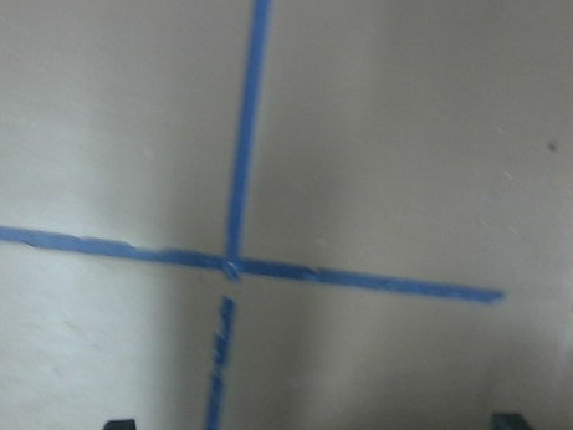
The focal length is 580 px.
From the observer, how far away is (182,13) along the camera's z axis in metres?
0.330

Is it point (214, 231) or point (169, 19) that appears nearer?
point (169, 19)

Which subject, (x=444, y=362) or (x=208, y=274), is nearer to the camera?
(x=208, y=274)

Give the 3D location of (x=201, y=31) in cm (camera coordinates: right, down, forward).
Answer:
(-4.9, -10.6, 33.4)

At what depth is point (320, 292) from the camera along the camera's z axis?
374 mm

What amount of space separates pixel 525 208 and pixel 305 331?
0.164m

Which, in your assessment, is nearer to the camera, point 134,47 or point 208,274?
point 134,47

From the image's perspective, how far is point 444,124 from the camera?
1.196 feet

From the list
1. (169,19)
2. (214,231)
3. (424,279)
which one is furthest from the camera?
(424,279)

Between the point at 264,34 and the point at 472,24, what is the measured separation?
127 mm

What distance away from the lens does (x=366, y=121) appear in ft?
1.172

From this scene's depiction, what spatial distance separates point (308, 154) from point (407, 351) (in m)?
0.149

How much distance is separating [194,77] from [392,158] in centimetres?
13.1

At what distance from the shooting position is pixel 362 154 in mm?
361

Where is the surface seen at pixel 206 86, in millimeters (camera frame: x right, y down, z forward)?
(-47, -76, 340)

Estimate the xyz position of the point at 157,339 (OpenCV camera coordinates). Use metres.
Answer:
(-0.083, 0.080, 0.365)

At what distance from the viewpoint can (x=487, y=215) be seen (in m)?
0.380

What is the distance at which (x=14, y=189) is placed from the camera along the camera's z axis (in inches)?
13.23

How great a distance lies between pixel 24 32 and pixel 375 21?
0.202m

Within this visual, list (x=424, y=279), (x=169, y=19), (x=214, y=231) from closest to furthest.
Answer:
(x=169, y=19), (x=214, y=231), (x=424, y=279)

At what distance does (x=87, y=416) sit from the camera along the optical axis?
0.369 metres

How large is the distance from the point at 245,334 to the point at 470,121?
0.646 feet

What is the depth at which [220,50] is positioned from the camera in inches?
13.29
